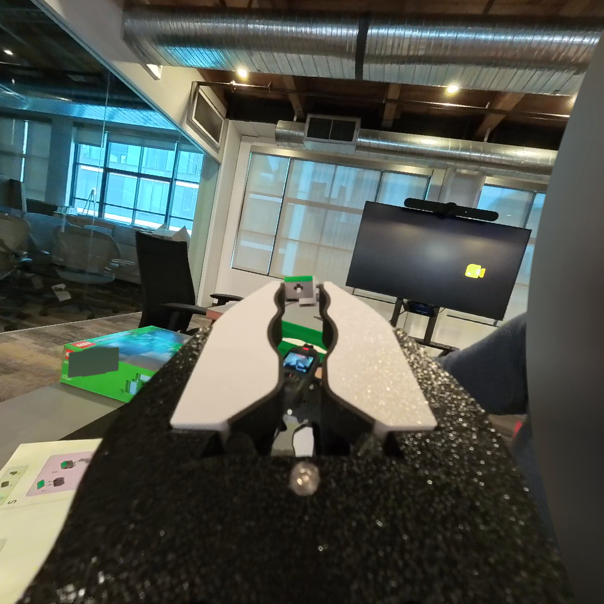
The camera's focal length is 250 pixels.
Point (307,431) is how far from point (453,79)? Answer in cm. Close to 287.1 centimeters.
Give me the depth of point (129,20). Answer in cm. I'd say 224.2 centimeters.
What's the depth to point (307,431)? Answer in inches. It's roughly 12.7 inches from the lens.
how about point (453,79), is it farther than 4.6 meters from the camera Nope
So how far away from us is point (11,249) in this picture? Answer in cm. The depth is 238.3 centimeters.
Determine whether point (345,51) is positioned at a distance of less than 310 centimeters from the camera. Yep
